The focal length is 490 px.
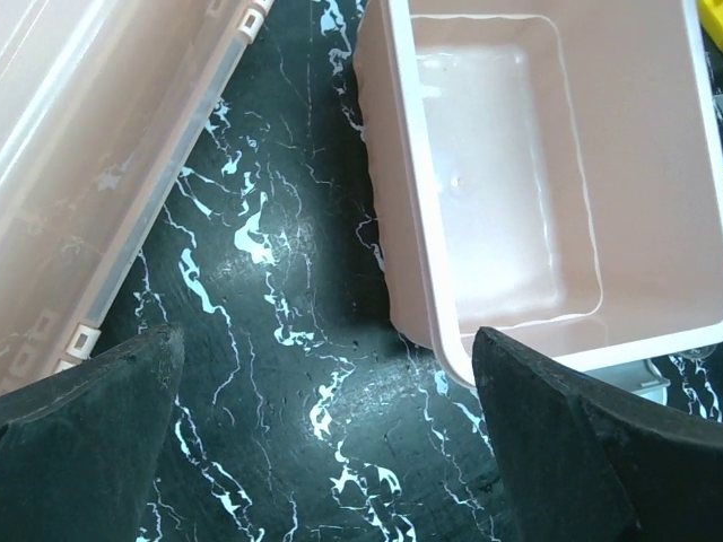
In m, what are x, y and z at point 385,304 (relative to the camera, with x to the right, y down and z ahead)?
(0.019, 0.028, 0.406)

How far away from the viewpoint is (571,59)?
0.411m

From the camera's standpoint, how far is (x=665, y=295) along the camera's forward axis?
350 mm

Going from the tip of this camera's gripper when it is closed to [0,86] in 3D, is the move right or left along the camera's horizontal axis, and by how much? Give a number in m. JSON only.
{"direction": "left", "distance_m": 0.107}

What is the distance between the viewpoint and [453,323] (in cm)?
26.2

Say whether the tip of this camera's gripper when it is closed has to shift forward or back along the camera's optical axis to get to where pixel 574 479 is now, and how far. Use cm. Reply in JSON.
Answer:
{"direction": "back", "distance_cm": 6.0}

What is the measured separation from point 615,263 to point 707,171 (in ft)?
0.317

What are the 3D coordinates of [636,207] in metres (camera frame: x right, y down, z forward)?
(0.205, -0.048, 0.375)

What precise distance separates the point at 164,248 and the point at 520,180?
1.018 feet

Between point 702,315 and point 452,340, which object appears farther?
point 702,315

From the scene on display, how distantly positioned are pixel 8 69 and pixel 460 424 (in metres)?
0.383

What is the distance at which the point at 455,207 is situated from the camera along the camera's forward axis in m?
0.426

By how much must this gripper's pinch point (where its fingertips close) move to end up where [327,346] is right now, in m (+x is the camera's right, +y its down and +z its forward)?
(-0.017, 0.041, 0.240)

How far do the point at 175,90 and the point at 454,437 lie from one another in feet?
1.099

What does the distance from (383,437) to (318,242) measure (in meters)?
0.167

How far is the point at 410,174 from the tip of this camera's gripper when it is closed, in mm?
143

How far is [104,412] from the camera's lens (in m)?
0.096

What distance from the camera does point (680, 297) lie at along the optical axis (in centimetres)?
33.8

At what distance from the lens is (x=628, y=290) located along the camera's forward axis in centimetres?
38.4

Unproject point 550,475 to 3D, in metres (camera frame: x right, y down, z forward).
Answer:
(0.037, 0.041, 0.098)

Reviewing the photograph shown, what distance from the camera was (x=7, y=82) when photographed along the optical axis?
153mm

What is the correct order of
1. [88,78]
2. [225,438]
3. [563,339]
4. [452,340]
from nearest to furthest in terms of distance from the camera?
[88,78]
[452,340]
[563,339]
[225,438]

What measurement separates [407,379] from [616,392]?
318mm

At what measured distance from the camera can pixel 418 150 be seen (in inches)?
10.45

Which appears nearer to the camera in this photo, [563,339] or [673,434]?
[673,434]

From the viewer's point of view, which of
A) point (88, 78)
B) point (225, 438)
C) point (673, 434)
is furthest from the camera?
point (225, 438)

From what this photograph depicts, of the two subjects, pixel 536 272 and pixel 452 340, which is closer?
pixel 452 340
